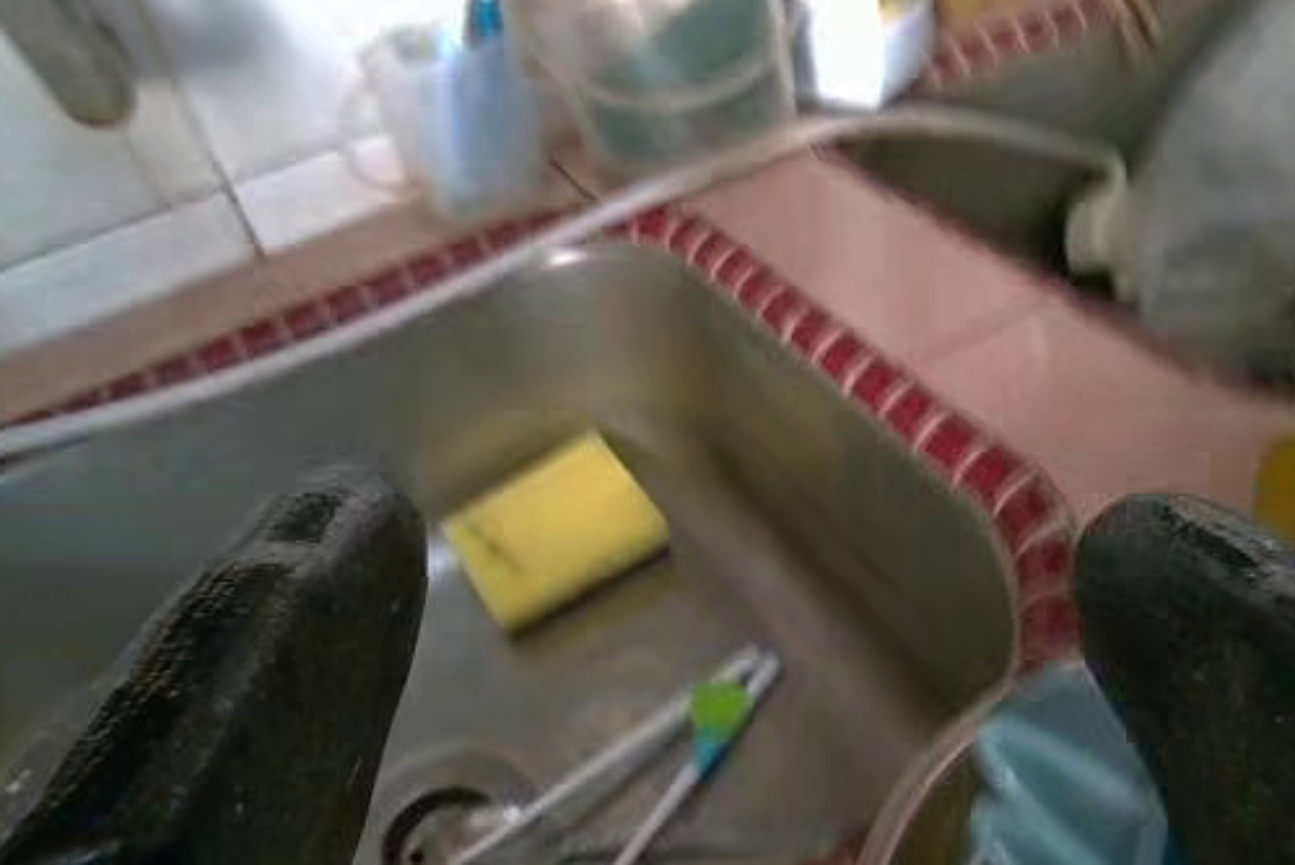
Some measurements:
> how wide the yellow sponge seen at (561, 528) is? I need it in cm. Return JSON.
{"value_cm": 9.0}
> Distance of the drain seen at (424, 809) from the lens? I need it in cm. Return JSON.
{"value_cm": 43.4}
